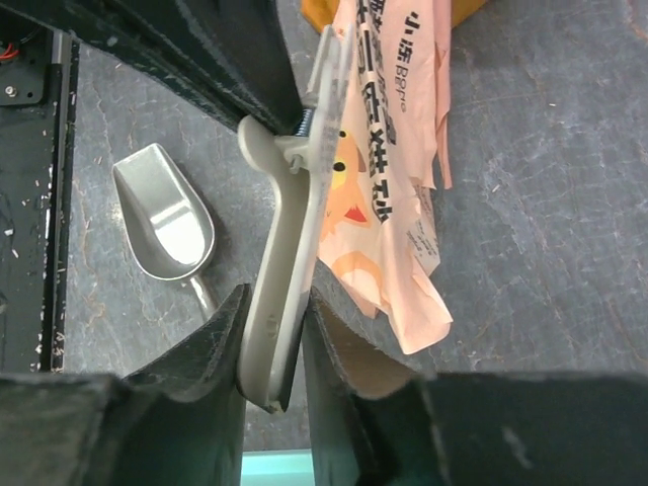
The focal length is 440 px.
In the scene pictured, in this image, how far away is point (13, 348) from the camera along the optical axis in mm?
412

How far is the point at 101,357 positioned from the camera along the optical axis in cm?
41.5

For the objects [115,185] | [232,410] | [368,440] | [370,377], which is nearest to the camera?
[368,440]

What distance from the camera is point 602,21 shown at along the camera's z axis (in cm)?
47.6

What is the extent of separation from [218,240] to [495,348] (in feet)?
0.936

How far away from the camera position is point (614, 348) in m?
0.424

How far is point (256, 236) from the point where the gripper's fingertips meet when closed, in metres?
0.293

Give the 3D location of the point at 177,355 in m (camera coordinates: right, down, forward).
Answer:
(-0.029, 0.023, 0.085)

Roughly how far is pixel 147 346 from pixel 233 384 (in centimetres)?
36.0

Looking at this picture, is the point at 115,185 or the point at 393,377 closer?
the point at 393,377

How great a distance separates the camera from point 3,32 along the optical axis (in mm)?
436

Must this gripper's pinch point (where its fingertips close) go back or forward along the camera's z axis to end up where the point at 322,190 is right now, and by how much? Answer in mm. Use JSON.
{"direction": "back", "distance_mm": 28}

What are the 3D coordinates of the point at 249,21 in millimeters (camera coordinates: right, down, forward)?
(-17, -52, 100)

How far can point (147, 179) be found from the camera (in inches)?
16.62

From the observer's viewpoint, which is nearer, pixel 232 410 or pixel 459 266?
pixel 232 410

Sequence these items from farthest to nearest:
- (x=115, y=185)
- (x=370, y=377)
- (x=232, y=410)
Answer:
(x=115, y=185) → (x=232, y=410) → (x=370, y=377)

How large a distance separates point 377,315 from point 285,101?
1.103 ft

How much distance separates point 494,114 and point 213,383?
0.457 metres

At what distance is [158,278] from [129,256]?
6.8 cm

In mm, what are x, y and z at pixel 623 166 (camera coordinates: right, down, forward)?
(290, -75, 452)

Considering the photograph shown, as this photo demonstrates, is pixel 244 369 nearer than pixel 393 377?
No

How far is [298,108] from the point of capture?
11.9cm

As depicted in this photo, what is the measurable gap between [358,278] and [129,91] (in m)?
0.339

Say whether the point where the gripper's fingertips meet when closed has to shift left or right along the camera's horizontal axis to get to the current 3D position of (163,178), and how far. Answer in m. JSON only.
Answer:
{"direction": "left", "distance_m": 0.144}

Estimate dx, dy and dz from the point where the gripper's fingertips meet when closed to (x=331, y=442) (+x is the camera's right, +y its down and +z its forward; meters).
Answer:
(0.018, 0.019, -0.069)

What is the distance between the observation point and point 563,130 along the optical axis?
457 millimetres

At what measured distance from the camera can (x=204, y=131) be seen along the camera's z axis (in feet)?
1.487
